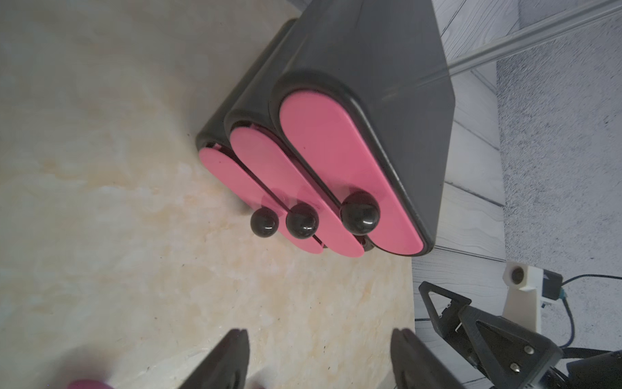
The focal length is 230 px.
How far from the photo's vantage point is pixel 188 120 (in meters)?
0.232

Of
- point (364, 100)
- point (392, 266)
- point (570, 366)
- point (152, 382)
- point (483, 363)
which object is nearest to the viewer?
point (364, 100)

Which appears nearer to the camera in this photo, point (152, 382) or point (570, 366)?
point (152, 382)

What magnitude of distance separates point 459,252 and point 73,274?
71.9cm

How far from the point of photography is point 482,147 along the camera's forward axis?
573 millimetres

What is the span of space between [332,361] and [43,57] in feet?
1.534

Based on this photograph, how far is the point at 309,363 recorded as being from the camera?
337 millimetres

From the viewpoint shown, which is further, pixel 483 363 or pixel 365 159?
pixel 483 363

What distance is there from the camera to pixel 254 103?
0.537 feet

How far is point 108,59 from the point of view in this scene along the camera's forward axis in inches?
7.47

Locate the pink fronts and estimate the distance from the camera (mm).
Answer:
(332, 158), 155 mm

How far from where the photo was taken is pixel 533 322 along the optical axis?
256mm

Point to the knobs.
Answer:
[359,214]

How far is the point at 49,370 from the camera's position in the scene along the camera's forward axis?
0.153 metres

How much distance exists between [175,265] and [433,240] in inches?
9.45

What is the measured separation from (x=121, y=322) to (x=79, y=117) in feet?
0.503

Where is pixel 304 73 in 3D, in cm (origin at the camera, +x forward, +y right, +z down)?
(12.2, -0.3, -5.9)

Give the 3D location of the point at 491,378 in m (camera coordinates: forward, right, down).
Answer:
(0.215, 0.175, 0.168)

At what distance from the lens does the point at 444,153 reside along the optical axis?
0.247 meters
